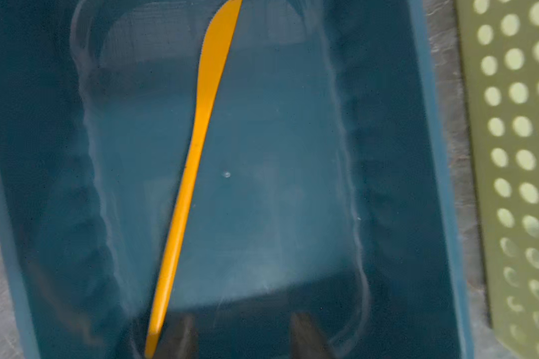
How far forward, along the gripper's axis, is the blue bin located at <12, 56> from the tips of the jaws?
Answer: 75 millimetres.
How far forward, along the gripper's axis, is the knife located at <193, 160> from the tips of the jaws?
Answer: 97 millimetres.
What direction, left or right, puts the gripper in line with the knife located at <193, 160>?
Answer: left
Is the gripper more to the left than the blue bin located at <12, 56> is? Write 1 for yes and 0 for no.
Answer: 0
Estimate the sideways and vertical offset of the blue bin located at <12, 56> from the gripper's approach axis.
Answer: Left 88 millimetres / up 56 millimetres.
